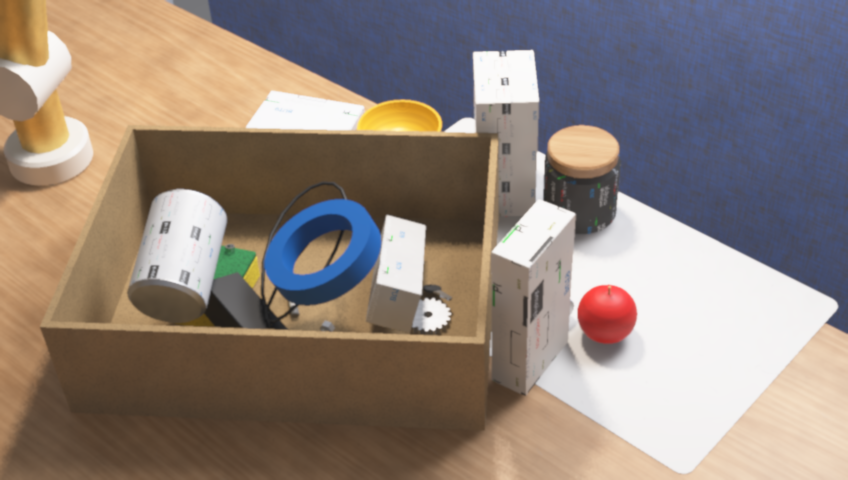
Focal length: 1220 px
depth reading for the spot at (304, 266):
1.31m
the can near (177, 256) depth from viewpoint:
1.13m
depth at the gear near (435, 319):
1.24m
